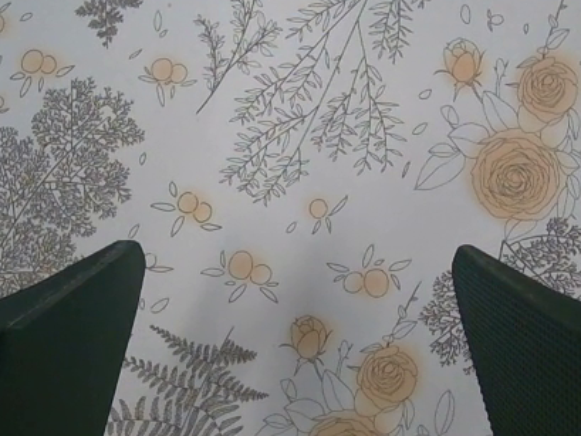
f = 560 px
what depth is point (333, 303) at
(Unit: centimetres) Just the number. 25.2
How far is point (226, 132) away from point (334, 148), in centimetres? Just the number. 4.9
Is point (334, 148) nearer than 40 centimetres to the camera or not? yes
